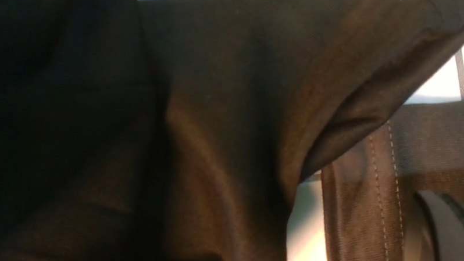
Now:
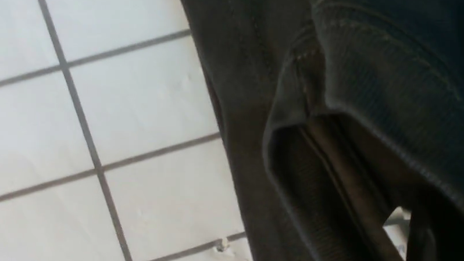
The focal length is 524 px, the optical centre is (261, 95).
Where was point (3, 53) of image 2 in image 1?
out of view
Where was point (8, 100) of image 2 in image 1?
out of view
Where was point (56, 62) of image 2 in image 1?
out of view
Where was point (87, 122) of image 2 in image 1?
out of view
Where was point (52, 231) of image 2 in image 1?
out of view
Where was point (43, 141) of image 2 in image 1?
out of view
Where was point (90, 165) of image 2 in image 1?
out of view
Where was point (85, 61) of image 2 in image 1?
out of view
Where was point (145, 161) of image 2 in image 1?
out of view
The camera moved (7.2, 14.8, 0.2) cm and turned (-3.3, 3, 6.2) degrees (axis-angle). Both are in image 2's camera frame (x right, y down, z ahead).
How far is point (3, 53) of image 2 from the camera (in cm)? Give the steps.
Match in image 1: out of view, so can't triangulate
Depth by eye ≈ 18.3 cm
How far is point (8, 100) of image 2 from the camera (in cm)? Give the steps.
Match in image 1: out of view, so can't triangulate
Depth by eye ≈ 18.5 cm
